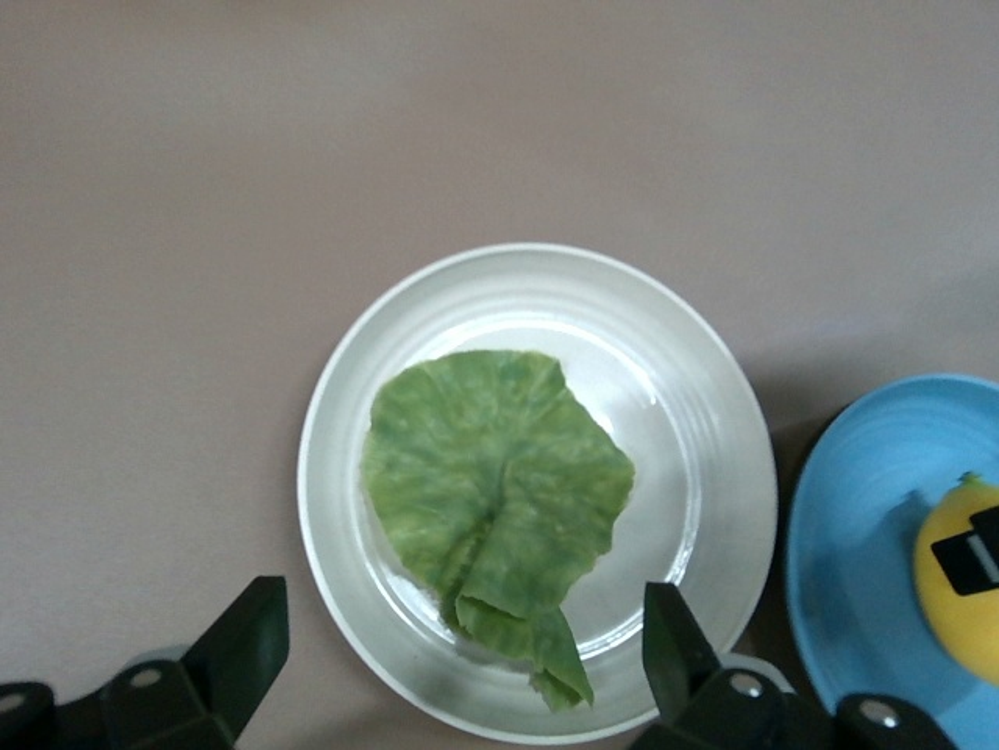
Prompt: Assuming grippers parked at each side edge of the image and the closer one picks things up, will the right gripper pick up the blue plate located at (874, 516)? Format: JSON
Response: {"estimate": "yes"}

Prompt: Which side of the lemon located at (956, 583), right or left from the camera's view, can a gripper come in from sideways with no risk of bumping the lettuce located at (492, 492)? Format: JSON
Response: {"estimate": "right"}

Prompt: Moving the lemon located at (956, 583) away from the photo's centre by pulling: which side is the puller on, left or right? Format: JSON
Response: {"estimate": "right"}

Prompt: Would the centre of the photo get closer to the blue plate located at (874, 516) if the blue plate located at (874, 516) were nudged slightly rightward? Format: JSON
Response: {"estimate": "no"}

